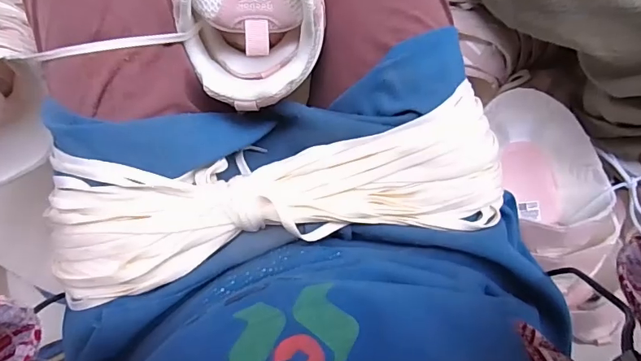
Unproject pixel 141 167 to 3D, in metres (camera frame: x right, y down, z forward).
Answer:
(-0.124, -0.009, 0.314)

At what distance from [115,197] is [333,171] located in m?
0.153

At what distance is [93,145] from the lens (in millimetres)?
309

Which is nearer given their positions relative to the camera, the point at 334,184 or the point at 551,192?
the point at 334,184

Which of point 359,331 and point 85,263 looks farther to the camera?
point 85,263

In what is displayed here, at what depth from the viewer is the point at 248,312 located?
0.821 ft

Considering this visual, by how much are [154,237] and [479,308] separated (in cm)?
22.0

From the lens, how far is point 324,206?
1.082ft

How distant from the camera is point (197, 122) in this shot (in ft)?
1.099

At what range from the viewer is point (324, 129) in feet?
1.158

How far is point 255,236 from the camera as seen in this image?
13.39 inches

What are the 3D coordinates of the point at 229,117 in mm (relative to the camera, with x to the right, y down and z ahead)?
(-70, -49, 353)

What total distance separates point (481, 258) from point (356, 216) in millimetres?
103

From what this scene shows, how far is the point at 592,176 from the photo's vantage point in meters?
0.584

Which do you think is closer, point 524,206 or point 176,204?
point 176,204

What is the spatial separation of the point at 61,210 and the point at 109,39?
0.124 m

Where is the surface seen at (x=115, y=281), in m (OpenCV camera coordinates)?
(-0.143, 0.071, 0.317)

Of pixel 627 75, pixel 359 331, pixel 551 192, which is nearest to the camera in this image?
pixel 359 331

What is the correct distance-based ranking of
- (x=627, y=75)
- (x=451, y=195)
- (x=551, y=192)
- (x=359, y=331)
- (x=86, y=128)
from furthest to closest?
(x=551, y=192) > (x=627, y=75) > (x=451, y=195) > (x=86, y=128) > (x=359, y=331)

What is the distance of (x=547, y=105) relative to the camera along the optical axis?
23.98 inches

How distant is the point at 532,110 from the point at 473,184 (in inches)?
13.28

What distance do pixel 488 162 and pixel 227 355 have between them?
0.779 ft

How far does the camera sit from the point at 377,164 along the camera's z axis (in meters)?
0.330
